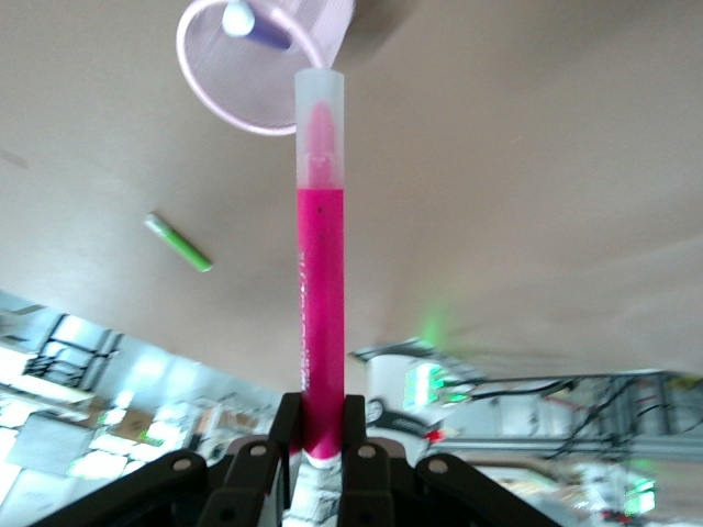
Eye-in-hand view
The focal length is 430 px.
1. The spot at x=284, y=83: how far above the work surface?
2.4 inches
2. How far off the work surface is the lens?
11.9 inches
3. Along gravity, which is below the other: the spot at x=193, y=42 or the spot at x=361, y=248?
the spot at x=361, y=248
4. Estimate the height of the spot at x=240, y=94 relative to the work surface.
3.2 inches
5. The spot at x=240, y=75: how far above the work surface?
2.8 inches
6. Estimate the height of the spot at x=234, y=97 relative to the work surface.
3.4 inches
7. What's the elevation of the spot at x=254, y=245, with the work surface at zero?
0.0 inches
